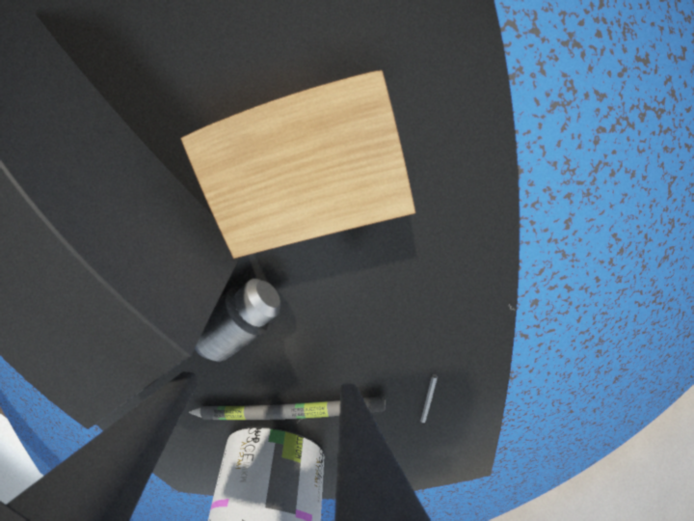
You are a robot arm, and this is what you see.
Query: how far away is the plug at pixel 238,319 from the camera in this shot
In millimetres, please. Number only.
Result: 136
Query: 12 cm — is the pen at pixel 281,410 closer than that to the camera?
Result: No.
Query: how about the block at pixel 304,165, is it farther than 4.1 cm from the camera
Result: Yes.
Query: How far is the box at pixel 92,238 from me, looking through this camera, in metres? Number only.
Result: 0.077
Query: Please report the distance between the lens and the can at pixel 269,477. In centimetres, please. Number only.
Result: 17.7
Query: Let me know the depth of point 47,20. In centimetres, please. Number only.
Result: 8.2
